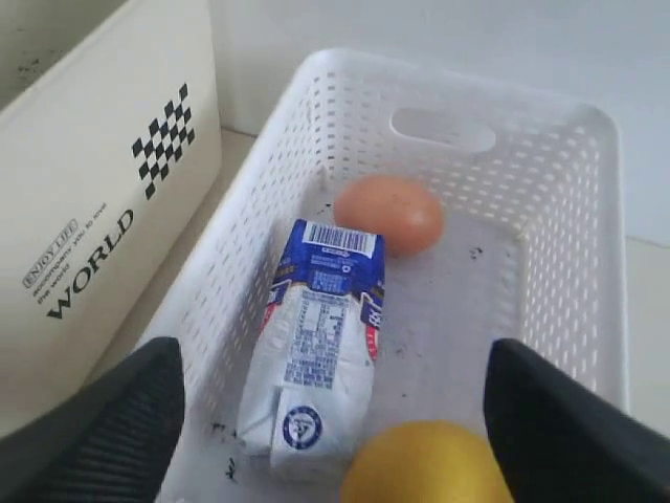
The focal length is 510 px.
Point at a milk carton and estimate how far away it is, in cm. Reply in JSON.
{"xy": [319, 340], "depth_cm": 20.2}
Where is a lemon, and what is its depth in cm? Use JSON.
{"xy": [429, 466], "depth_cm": 17.5}
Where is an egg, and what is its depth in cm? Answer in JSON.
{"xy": [389, 214], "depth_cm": 26.8}
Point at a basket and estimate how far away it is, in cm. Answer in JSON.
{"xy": [564, 189], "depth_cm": 25.5}
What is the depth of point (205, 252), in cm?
18.1
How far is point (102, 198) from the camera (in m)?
0.196
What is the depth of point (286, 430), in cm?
18.4
